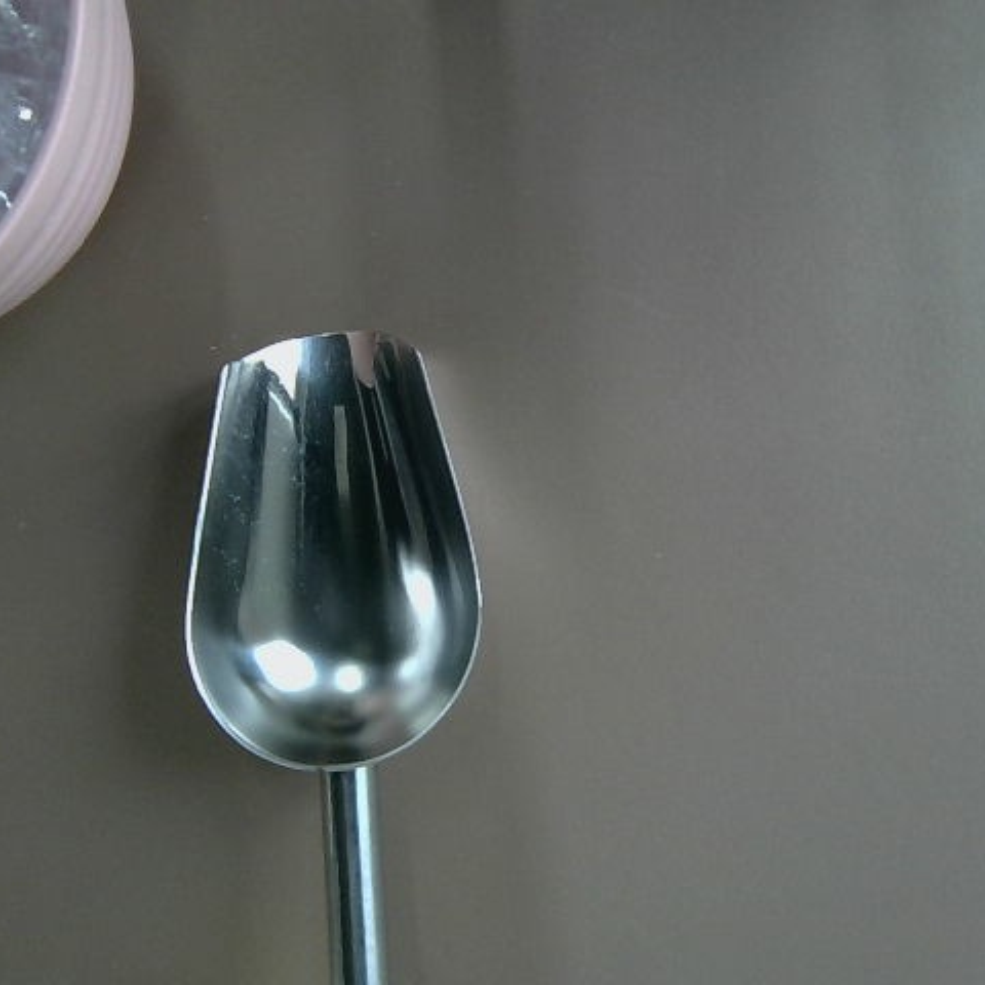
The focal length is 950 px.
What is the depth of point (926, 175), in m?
0.322
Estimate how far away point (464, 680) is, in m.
0.304
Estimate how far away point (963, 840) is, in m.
0.328
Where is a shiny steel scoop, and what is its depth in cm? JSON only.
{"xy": [335, 618], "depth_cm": 32.6}
